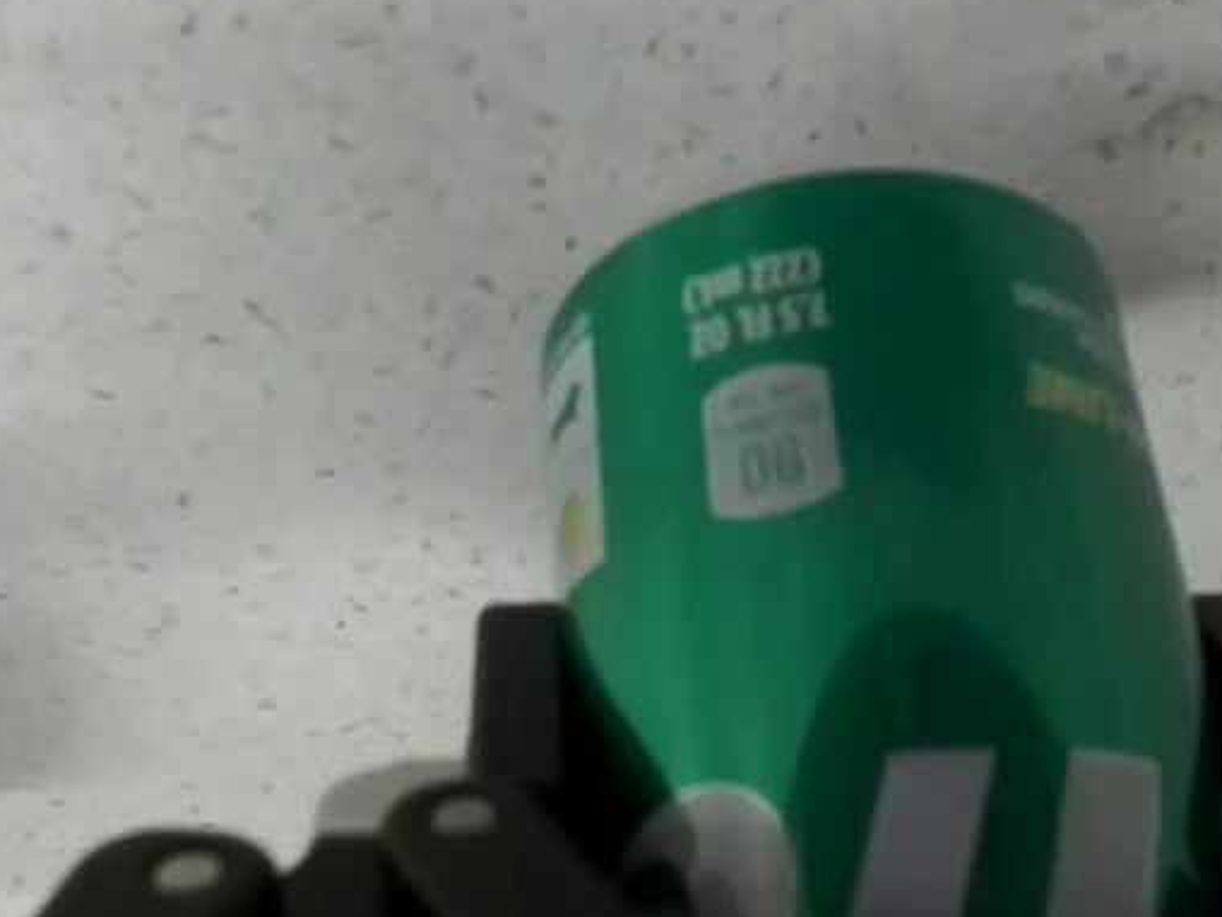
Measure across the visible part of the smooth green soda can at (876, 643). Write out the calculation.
Physical size ≈ 4.8 cm
Endpoints: (609, 711), (1180, 568)
Size in pixels = √((1180 - 609)² + (711 - 568)²) = 589 px
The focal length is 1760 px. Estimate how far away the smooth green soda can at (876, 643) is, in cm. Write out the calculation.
Depth = focal length · physical size / size in pixels = 1760 · 4.8 / 589 = 14.3 cm
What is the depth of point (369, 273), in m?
0.22
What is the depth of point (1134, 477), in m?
0.15
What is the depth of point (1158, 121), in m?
0.21
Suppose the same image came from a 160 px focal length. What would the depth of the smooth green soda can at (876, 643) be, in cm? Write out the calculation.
Depth = focal length · physical size / size in pixels = 160 · 4.8 / 589 = 1.3 cm
